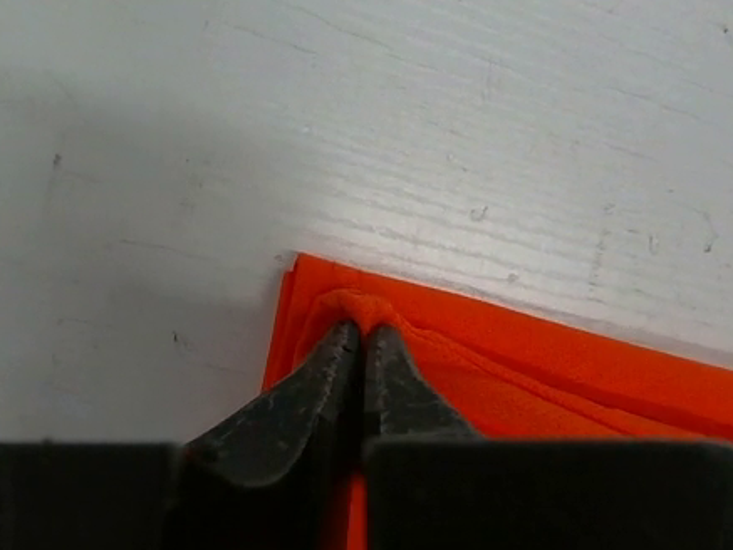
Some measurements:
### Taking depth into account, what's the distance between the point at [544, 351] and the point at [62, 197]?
Approximately 12.4 cm

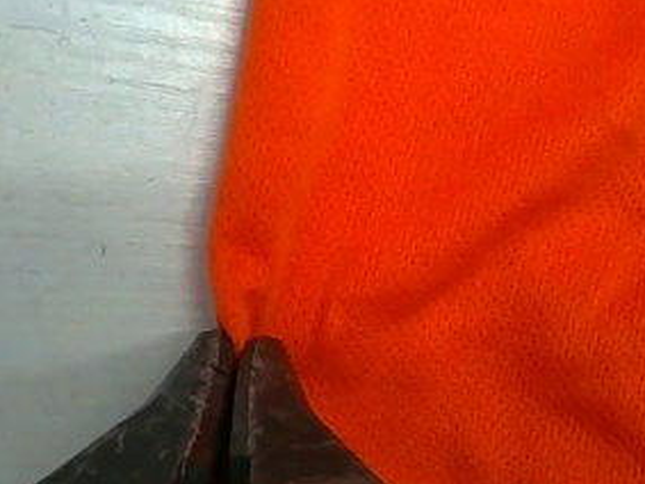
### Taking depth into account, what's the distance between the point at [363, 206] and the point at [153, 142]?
Approximately 3.7 cm

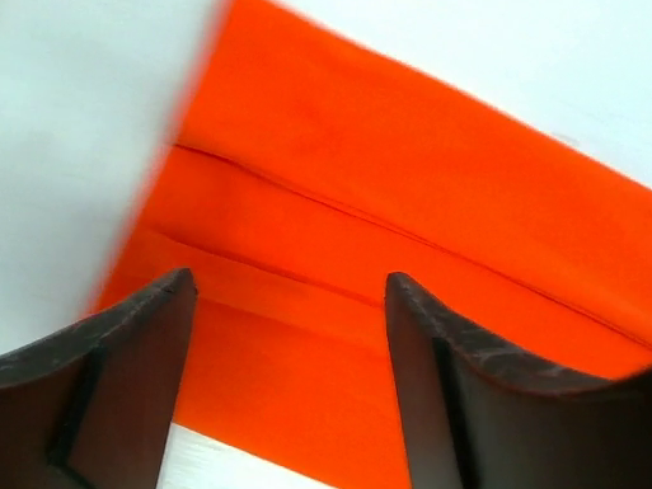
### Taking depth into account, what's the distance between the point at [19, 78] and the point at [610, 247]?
Approximately 35.2 cm

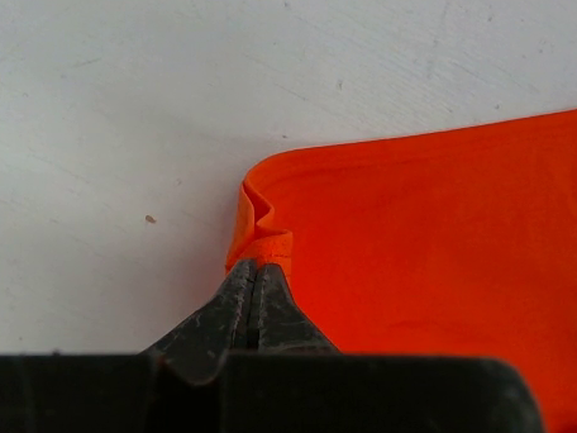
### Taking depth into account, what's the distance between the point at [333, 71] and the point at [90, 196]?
Approximately 17.8 cm

